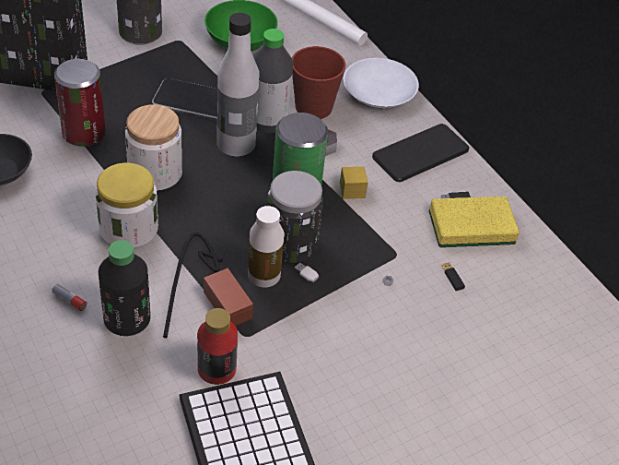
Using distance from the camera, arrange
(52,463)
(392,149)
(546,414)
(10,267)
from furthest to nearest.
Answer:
1. (392,149)
2. (10,267)
3. (546,414)
4. (52,463)

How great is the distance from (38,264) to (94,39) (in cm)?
50.4

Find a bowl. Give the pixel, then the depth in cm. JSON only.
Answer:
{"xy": [380, 82], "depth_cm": 169.5}

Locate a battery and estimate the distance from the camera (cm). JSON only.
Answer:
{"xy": [69, 297], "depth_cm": 133.1}

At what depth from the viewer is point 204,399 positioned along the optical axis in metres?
1.242

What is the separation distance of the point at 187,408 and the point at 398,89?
2.303ft

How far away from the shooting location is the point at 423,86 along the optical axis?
9.481 ft

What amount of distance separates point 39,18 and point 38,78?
119 mm

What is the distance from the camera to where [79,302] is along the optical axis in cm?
132.7

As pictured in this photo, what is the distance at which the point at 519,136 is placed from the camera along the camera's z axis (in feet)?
9.109

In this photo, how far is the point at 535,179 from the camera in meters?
2.666

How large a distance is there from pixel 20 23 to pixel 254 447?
0.759 meters

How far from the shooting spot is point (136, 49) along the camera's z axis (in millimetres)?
1713

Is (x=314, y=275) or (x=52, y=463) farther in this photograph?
(x=314, y=275)

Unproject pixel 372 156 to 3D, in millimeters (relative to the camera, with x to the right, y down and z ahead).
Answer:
(97, -117, 1572)

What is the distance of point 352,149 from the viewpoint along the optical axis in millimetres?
1585

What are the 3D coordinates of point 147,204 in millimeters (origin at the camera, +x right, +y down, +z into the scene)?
(-218, -38, 1367)

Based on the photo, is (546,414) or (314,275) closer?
(546,414)

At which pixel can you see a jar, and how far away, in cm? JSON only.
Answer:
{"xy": [126, 204], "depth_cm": 134.6}

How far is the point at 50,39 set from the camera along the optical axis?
1.548m
